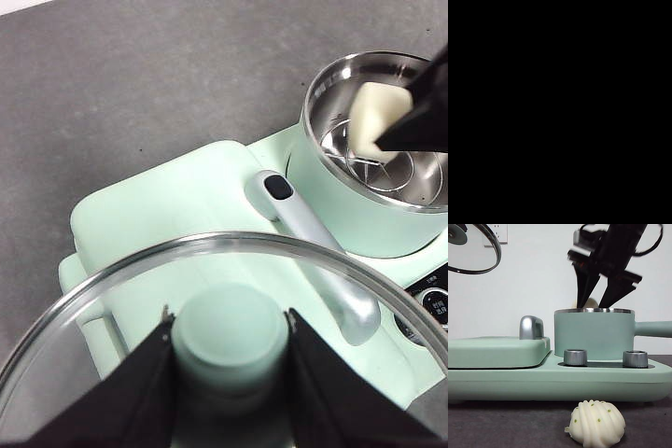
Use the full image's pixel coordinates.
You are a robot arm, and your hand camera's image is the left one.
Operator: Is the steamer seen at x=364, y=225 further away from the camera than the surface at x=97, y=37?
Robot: No.
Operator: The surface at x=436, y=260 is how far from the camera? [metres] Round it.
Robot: Around 0.37 m.
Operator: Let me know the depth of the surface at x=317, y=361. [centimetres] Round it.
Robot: It's about 9 cm away.
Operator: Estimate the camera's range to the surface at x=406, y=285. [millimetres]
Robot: Approximately 354 mm.
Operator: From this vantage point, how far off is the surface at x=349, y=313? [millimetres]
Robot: The depth is 276 mm.
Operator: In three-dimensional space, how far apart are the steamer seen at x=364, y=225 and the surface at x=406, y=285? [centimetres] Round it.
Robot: approx 7 cm
